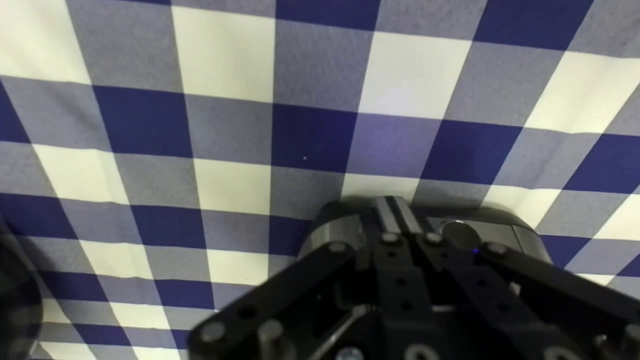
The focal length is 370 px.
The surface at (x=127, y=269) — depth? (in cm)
28.0cm
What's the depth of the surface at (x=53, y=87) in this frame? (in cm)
18.5cm
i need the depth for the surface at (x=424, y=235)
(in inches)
5.2in
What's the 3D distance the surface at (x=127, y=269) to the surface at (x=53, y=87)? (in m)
0.150m
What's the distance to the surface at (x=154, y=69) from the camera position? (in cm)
17.8cm
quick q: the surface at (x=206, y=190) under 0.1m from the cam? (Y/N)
N
